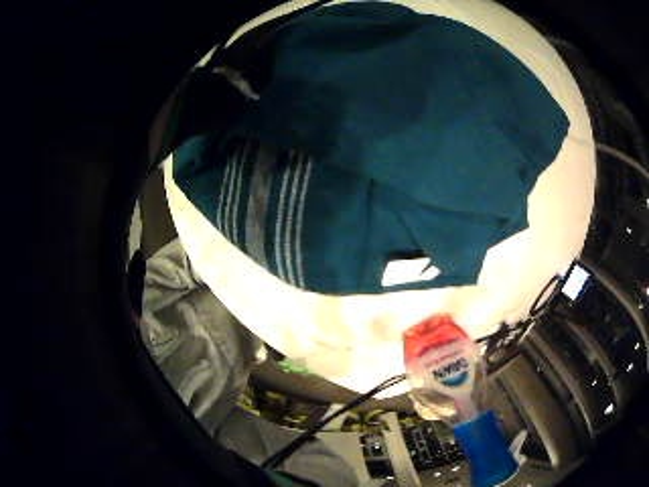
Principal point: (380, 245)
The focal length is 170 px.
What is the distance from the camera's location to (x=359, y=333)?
0.218m
